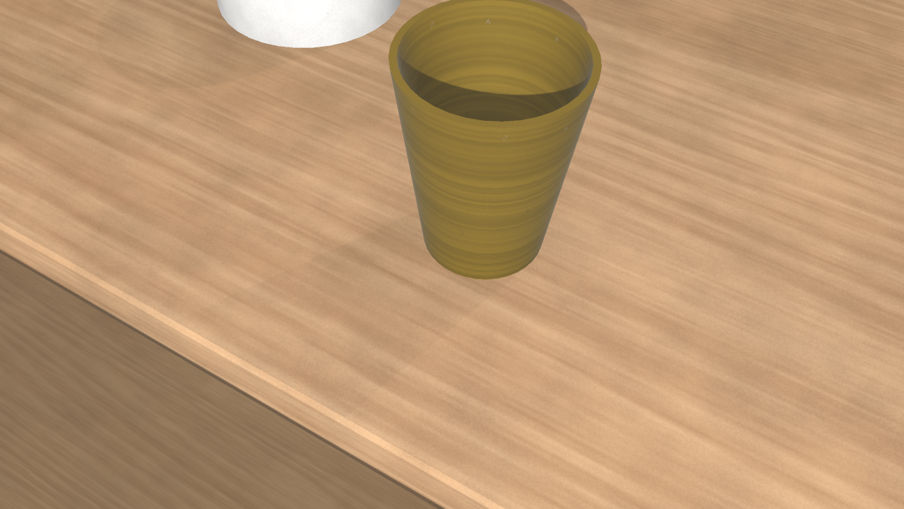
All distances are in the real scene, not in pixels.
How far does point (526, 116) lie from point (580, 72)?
43 millimetres

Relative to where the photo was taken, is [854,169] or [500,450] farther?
[854,169]

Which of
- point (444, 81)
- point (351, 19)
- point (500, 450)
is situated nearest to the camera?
point (500, 450)

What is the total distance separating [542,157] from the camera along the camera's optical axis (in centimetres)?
28.8

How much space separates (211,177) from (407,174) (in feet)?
0.300

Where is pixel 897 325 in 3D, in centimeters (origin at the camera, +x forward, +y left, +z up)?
(33.8, -18.2, -2.9)

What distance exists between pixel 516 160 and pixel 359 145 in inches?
5.36

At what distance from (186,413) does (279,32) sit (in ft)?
2.157

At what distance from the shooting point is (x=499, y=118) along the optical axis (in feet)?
1.152

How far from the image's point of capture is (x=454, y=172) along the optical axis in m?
0.293

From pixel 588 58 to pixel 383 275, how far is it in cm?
12.3

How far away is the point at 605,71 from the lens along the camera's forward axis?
0.441 meters

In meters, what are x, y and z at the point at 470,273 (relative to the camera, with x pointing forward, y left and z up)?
(0.346, -0.008, -0.008)

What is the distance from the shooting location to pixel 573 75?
312 millimetres

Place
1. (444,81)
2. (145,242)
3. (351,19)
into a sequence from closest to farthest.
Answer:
(444,81) → (145,242) → (351,19)

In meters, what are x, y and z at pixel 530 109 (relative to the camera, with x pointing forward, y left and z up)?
(0.342, -0.033, 0.060)

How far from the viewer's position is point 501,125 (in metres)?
0.270

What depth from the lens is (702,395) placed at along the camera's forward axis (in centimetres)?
31.5

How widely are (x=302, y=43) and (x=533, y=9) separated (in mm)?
175

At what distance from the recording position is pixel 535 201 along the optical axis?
311mm

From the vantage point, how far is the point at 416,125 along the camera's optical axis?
0.287 meters

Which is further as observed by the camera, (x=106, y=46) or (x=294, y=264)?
(x=106, y=46)
